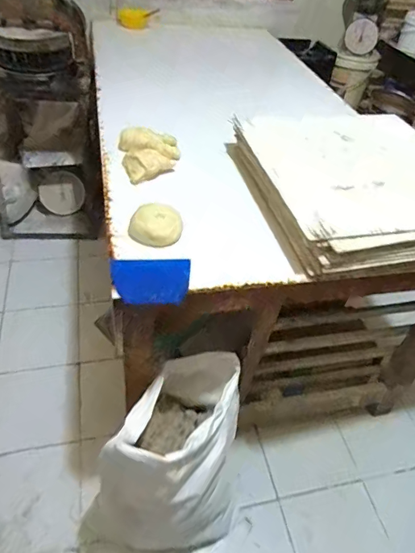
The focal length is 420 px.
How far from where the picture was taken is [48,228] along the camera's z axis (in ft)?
6.962

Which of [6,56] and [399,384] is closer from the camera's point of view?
[399,384]

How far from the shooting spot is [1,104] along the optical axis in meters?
1.822

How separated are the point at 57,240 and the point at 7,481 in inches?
46.05

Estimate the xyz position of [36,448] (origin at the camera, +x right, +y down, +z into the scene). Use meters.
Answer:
(-0.541, 0.541, 1.354)

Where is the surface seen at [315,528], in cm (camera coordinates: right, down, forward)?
(32.9, 76.5, 131.3)

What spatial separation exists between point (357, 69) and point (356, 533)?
2.279 metres

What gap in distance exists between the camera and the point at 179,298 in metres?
0.857

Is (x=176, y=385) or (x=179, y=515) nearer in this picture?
(x=179, y=515)

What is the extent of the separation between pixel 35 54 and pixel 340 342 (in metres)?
1.704

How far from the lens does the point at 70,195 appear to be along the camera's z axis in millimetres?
2123

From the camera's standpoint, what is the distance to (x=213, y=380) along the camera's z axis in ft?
3.847

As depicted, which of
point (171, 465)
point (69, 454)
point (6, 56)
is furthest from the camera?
point (6, 56)

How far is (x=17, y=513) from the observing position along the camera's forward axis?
124.1 centimetres

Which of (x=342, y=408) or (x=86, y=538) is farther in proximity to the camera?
(x=342, y=408)

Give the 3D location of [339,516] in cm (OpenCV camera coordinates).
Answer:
(41.0, 74.5, 134.3)

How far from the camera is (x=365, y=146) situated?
4.314 feet

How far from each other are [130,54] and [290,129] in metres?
0.665

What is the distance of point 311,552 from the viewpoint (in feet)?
4.152

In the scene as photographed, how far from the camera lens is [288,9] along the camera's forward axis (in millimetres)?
2262

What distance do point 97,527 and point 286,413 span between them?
66.5cm

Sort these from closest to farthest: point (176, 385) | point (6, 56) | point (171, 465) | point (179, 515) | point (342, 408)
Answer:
1. point (171, 465)
2. point (179, 515)
3. point (176, 385)
4. point (342, 408)
5. point (6, 56)

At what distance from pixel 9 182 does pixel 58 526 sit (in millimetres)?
1485
